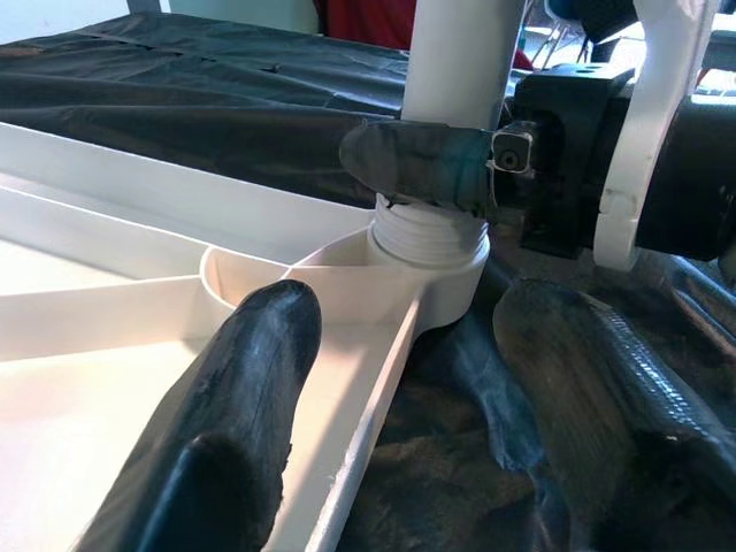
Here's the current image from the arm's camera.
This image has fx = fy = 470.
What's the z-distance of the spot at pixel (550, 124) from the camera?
About 12.8 centimeters
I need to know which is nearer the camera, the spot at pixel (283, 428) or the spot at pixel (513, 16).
The spot at pixel (283, 428)
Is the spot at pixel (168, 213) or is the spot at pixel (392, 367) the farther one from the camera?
The spot at pixel (168, 213)
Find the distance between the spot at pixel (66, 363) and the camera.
About 17.5 centimeters
